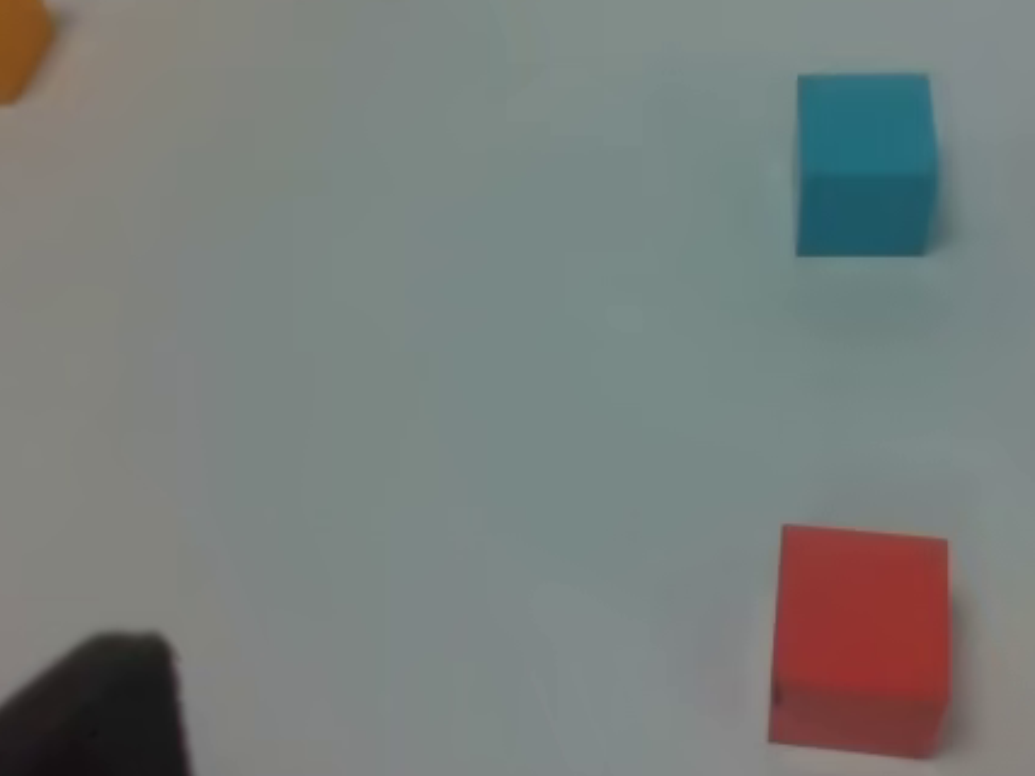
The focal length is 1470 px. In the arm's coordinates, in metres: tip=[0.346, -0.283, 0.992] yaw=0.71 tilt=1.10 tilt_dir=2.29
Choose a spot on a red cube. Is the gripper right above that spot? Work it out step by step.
Red cube: at (859, 641)
Where the gripper would land: below the image
Offset right in the image ≈ 0.050 m
Offset up in the image ≈ 0.104 m
Image right, in the arm's axes = (cos(yaw), sin(yaw)) = (cos(0.71), sin(0.71)) = (0.758, 0.652)
Image up, in the arm's axes = (-sin(yaw), cos(yaw)) = (-0.652, 0.758)
Move = offset right × image right + offset up × image up = 0.050 × (0.758, 0.652) + 0.104 × (-0.652, 0.758) = (-0.030, 0.111) m
New position = tip + move = (0.346, -0.283) + (-0.030, 0.111) = (0.316, -0.172) m
Distance to move = √((-0.030)² + 0.111²) = 0.115 m
Lined up (within 0.02 m)? 0.115 ≥ 0.02, so no
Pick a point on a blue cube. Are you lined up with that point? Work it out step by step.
Blue cube: at (864, 161)
Where the gripper would land: below the image
Offset right in the image ≈ 0.067 m
Offset up in the image ≈ 0.253 m
Image right, in the arm's axes = (cos(yaw), sin(yaw)) = (cos(0.71), sin(0.71)) = (0.758, 0.652)
Image up, in the arm's axes = (-sin(yaw), cos(yaw)) = (-0.652, 0.758)
Move = offset right × image right + offset up × image up = 0.067 × (0.758, 0.652) + 0.253 × (-0.652, 0.758) = (-0.114, 0.235) m
New position = tip + move = (0.346, -0.283) + (-0.114, 0.235) = (0.232, -0.048) m
Distance to move = √((-0.114)² + 0.235²) = 0.261 m
Lined up (within 0.02 m)? 0.261 ≥ 0.02, so no
